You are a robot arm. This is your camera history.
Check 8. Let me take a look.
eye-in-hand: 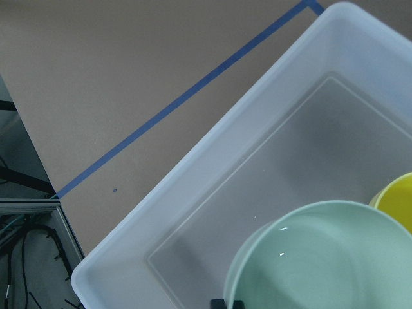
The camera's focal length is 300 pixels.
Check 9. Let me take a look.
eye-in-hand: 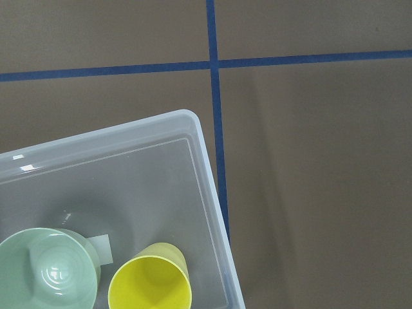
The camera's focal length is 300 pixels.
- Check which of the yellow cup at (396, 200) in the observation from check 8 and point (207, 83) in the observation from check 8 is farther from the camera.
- Point (207, 83) in the observation from check 8.
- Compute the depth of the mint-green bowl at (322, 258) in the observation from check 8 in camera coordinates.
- 22.4 centimetres.
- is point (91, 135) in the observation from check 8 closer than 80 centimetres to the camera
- Yes.
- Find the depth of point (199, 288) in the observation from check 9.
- 35.8 centimetres.
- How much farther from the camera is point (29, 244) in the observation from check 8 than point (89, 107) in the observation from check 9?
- 75.3 centimetres.
